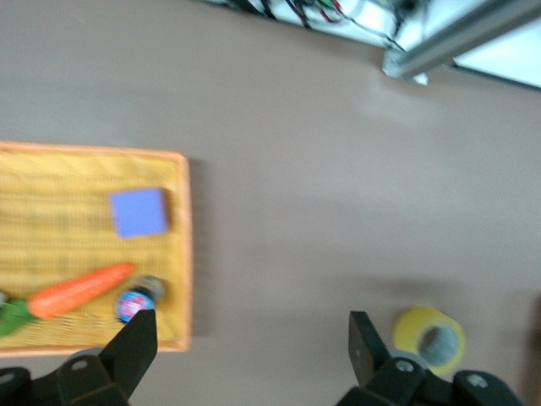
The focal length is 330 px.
Query: Tell me which of pixel column 381, row 380 and pixel column 396, row 185 is more distant from the lens.
Result: Pixel column 396, row 185
Query: Find the distance between pixel column 236, row 307 and the camera. In inches, please.
Result: 21.2 inches
Query: Which object, pixel column 46, row 274 or pixel column 473, row 81, has more distance to the camera?
Result: Pixel column 473, row 81
Query: Tell me the distance from the viewpoint to pixel column 303, row 195. In inches, please.
Result: 21.5 inches
Query: Based on this photo, what's the distance between pixel column 396, row 185 and pixel column 381, row 380? In inches, please.
Result: 20.4 inches
Query: For this image, determine the depth of pixel column 417, row 106. In inches, please.
Result: 22.5 inches
Query: distance pixel column 46, row 274 and pixel column 303, row 195
In inches, please.
Result: 16.1 inches
